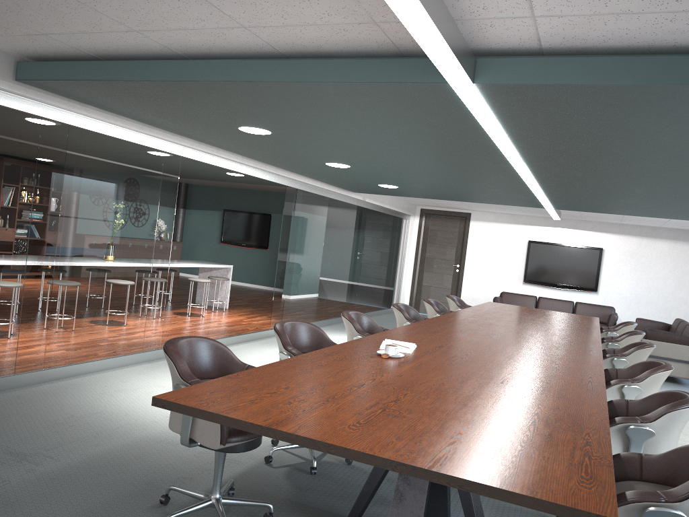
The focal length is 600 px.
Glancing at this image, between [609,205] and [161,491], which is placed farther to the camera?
[609,205]

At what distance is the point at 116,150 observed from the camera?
4736 mm

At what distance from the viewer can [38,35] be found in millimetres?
3250

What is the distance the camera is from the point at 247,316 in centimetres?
890

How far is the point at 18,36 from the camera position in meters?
3.32

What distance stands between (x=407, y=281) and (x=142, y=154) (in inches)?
314

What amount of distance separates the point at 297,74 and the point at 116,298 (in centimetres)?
285

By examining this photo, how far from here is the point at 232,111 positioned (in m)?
3.89

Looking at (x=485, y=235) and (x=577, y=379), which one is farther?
(x=485, y=235)

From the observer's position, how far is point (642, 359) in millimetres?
4685

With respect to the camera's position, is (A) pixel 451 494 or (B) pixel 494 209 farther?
(B) pixel 494 209

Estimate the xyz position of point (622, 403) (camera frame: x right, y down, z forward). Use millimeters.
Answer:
(1404, 734, 3019)

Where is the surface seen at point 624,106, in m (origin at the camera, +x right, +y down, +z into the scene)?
(1.27, -0.69, 2.70)

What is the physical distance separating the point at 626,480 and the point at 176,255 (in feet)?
42.4

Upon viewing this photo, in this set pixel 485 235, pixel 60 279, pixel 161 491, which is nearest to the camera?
pixel 161 491

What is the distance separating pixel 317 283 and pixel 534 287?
488 centimetres

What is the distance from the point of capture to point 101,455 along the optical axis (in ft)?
10.4

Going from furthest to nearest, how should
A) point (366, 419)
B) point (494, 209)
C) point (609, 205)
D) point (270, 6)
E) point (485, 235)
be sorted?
point (485, 235), point (494, 209), point (609, 205), point (270, 6), point (366, 419)

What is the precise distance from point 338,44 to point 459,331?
2462 mm

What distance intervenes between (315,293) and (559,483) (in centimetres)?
695

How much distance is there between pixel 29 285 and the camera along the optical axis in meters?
4.15

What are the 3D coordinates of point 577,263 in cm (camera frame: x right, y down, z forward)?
(426, 9, 1092)

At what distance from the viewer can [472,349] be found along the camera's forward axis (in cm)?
369
